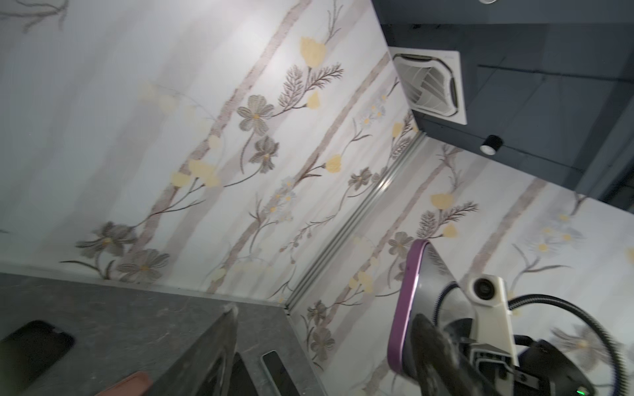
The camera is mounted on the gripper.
Query: Measured from the camera, is point (412, 306) farther than point (397, 277)? Reply YES or NO.
Result: NO
Query: Estimate depth: point (157, 189). Round it.
Result: 53 cm
Query: Quick one: point (360, 369) nearer the lens than point (242, 170)? Reply YES or NO.
Result: NO
Query: What depth would a depth sensor at the camera report for point (400, 236)? Round it.
Result: 87 cm
Query: From the camera, how far is point (410, 205)? Round it.
Result: 90 cm
Query: Using depth, how far is point (157, 189) from point (360, 369)? Round it.
Result: 82 cm
